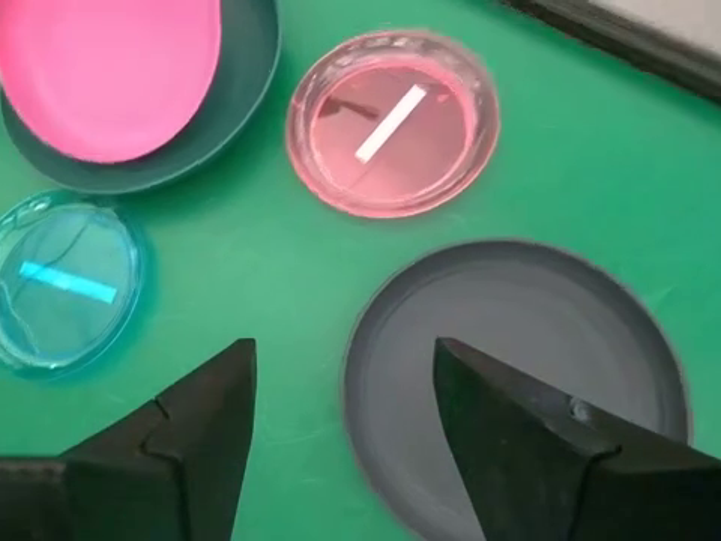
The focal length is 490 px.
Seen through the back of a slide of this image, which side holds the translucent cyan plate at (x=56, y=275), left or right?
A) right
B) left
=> A) right
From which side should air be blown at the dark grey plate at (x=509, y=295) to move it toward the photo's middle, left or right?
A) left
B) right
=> B) right
